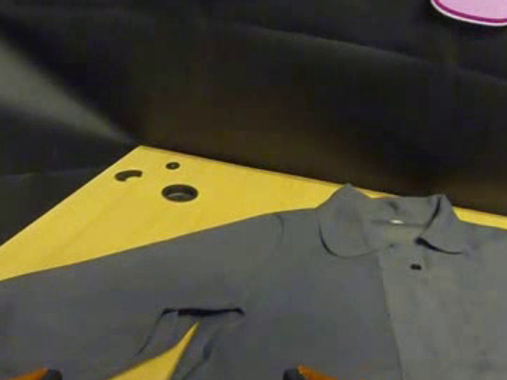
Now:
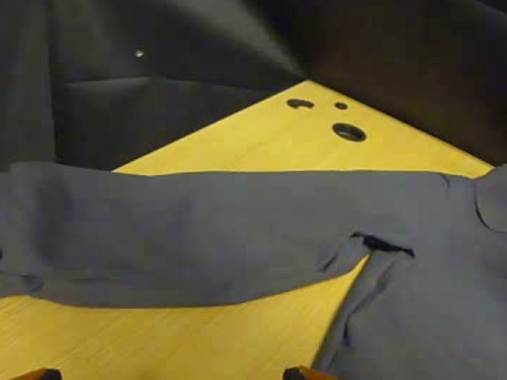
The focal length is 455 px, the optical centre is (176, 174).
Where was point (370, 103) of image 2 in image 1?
[205, 154]
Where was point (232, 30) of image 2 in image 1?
[51, 114]
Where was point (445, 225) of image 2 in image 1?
[281, 269]
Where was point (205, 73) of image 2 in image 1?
[37, 162]
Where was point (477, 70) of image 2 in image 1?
[291, 97]
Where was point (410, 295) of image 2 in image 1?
[244, 354]
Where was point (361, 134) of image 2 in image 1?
[192, 192]
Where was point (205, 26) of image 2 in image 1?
[22, 114]
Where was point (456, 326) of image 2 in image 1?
hidden
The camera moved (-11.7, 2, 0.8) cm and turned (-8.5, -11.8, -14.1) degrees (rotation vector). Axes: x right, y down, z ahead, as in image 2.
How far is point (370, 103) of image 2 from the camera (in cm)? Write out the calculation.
Same point in image 1: (205, 154)
Lens distortion: too large to triangulate
Depth: about 73.5 cm
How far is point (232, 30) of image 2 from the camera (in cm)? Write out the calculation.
Same point in image 1: (51, 114)
Lens distortion: too large to triangulate
Depth: about 78.9 cm
